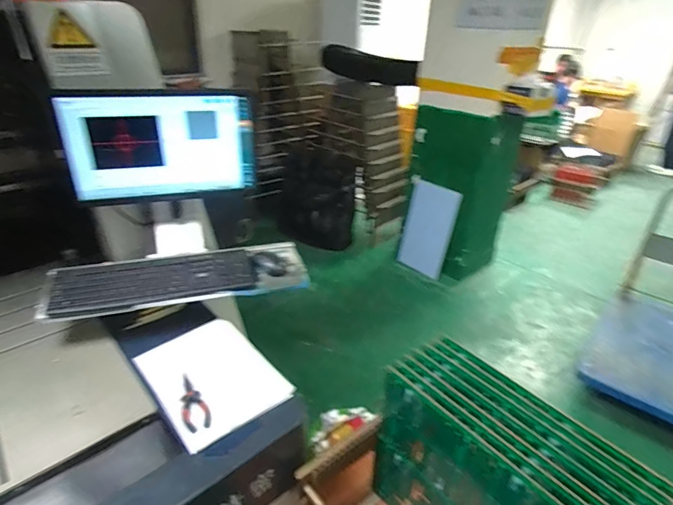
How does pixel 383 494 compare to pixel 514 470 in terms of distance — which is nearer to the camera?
pixel 514 470

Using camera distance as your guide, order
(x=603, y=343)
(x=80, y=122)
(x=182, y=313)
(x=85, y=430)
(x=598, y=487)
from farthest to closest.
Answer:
(x=603, y=343)
(x=182, y=313)
(x=80, y=122)
(x=85, y=430)
(x=598, y=487)

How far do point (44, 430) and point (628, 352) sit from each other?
2353mm

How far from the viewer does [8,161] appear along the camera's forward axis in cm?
140.5

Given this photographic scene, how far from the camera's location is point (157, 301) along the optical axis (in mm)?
962

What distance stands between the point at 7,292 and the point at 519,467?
51.27 inches

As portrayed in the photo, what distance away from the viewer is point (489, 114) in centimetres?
233.2

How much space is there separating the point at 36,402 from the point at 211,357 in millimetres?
338

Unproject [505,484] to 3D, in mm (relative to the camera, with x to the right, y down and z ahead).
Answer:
(273, 375, 677)

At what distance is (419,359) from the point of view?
881 millimetres

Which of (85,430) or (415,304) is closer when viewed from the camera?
(85,430)

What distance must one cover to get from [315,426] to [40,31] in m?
1.443

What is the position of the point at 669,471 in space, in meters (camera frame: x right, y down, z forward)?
(1.301, 0.857, 1.634)

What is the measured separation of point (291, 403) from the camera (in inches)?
32.98

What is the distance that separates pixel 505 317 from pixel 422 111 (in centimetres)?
135.1

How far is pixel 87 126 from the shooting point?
3.109 feet

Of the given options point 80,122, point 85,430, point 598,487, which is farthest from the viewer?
point 80,122

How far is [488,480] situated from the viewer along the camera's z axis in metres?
0.708

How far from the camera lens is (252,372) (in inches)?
35.44

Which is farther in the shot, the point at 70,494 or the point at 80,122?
the point at 80,122

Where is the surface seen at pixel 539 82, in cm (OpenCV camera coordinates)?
(107.6, -90.1, 221.1)

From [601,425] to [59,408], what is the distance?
2.103 m

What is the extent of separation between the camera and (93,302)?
94.2 cm
